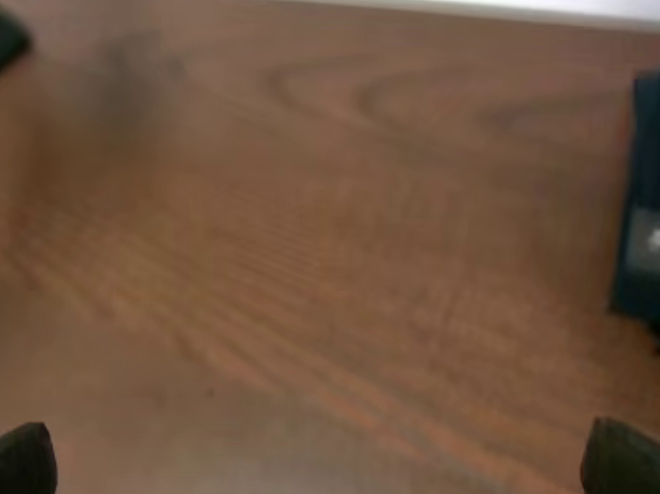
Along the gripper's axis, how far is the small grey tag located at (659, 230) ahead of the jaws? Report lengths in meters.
0.202 meters forward.
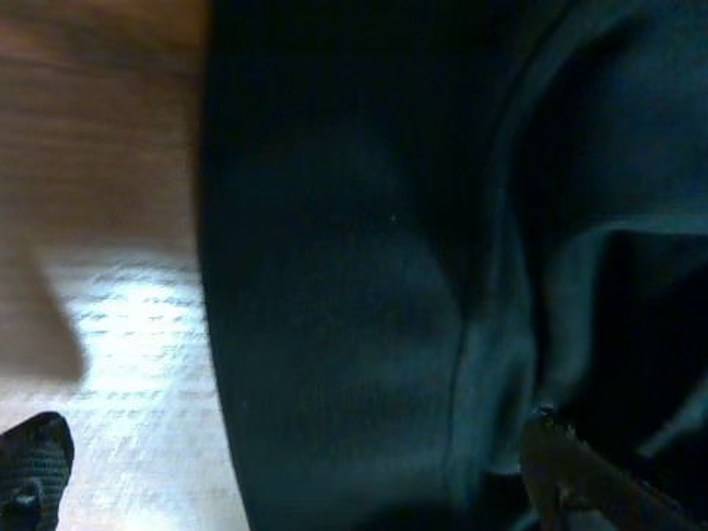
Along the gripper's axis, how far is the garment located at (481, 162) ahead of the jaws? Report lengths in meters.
0.028 meters forward.
